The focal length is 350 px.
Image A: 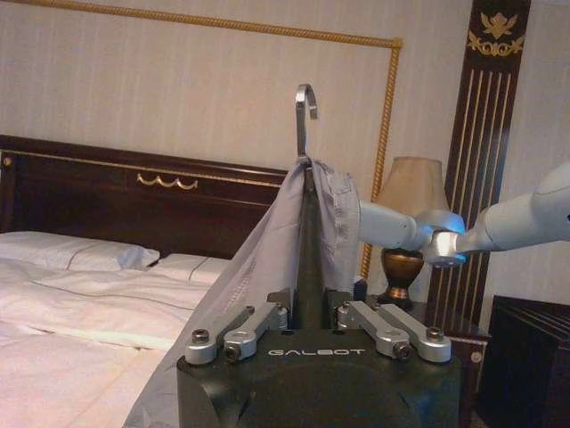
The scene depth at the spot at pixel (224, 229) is 2.0 m.
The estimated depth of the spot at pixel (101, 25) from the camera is 2.0 m.
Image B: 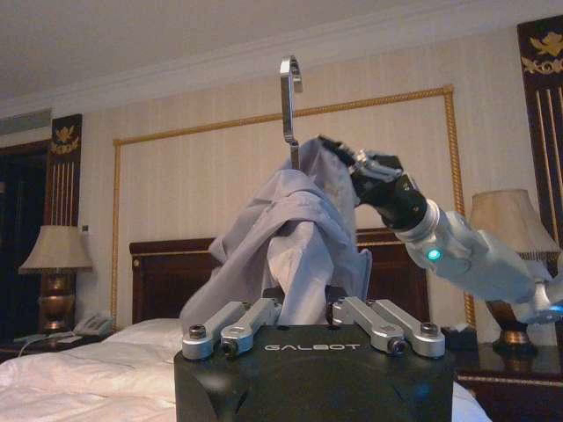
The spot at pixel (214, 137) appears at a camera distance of 2.4 m.
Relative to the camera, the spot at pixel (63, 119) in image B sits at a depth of 2.8 m.
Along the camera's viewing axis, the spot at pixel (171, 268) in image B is 2.3 m out.
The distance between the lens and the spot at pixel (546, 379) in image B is 1.3 m.
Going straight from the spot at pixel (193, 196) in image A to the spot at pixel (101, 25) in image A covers 1.1 m.
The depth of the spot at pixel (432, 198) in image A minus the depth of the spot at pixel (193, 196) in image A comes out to -0.3 m.
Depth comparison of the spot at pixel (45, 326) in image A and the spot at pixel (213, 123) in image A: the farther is the spot at pixel (213, 123) in image A.
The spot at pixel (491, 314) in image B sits 1.6 m from the camera.
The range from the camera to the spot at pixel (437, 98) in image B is 2.0 m.
